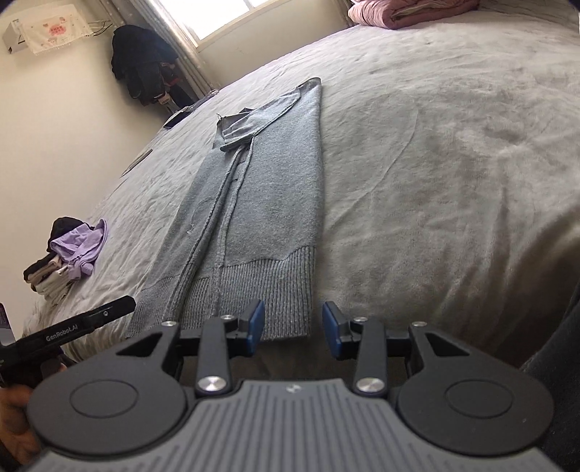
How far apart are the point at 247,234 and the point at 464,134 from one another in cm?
23.2

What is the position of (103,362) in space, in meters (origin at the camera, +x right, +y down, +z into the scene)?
(-0.051, 0.033, 0.055)

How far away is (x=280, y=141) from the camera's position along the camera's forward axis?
1.198 ft

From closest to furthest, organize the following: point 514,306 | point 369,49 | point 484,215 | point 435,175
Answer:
1. point 514,306
2. point 484,215
3. point 435,175
4. point 369,49

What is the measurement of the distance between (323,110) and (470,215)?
1.044 feet

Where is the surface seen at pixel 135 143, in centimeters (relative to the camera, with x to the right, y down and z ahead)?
(-140.1, -88.5, 203.2)

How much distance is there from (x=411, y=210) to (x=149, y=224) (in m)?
0.436

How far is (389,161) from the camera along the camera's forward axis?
23.6 centimetres

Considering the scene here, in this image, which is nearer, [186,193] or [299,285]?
[299,285]

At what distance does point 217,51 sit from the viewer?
84.15 inches

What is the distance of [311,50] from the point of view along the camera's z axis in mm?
1020

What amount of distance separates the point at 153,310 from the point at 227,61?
9.068 feet

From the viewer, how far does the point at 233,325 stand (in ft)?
0.321

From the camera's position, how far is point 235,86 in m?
1.242

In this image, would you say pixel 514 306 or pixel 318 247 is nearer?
pixel 514 306

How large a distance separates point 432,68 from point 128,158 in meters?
2.328

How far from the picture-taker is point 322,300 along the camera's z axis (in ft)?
0.570

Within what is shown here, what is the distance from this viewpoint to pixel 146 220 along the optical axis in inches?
18.41

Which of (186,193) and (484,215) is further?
(186,193)

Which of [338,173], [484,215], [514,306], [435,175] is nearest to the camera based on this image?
[514,306]

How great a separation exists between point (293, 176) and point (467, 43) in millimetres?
519

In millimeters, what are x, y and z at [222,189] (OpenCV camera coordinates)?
(-88, -66, 336)

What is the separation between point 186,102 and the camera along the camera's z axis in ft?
7.968
